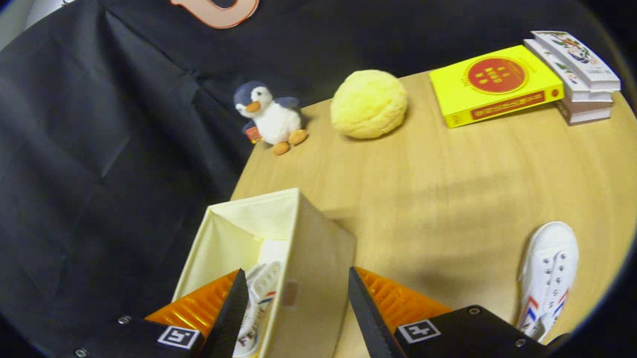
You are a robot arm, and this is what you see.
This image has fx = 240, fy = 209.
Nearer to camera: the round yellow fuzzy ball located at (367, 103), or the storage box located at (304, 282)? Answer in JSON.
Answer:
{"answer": "storage box"}
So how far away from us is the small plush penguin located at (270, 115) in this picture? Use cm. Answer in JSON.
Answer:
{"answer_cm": 59.3}
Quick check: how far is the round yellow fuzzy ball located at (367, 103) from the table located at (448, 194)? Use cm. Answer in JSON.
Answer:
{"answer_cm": 23.6}
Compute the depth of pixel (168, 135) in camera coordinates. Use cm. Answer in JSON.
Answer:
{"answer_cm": 84.5}
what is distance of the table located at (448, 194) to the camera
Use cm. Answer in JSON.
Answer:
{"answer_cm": 34.2}
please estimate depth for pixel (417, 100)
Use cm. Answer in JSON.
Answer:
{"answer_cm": 49.2}
